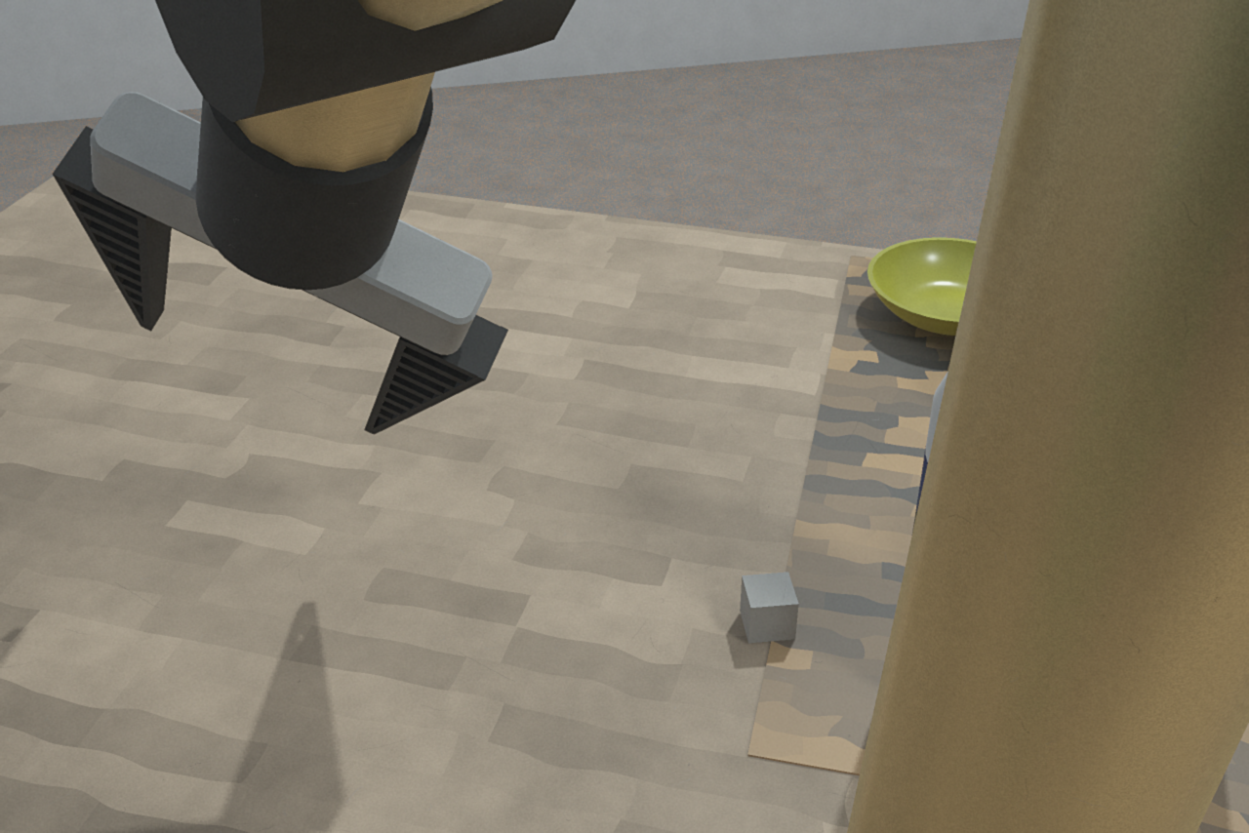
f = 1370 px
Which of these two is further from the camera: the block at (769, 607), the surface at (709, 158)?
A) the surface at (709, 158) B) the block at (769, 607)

A) the surface at (709, 158)

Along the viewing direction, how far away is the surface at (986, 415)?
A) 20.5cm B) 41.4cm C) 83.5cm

A) 20.5cm

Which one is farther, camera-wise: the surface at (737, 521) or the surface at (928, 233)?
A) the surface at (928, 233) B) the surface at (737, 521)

A) the surface at (928, 233)

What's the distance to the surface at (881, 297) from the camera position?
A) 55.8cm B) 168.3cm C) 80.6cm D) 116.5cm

C) 80.6cm

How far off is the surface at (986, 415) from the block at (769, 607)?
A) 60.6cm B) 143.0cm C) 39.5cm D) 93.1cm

C) 39.5cm

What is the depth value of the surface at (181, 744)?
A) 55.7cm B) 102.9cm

A) 55.7cm

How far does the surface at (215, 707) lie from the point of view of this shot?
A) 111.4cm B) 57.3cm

B) 57.3cm

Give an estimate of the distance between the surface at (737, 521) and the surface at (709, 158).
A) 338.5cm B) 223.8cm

B) 223.8cm

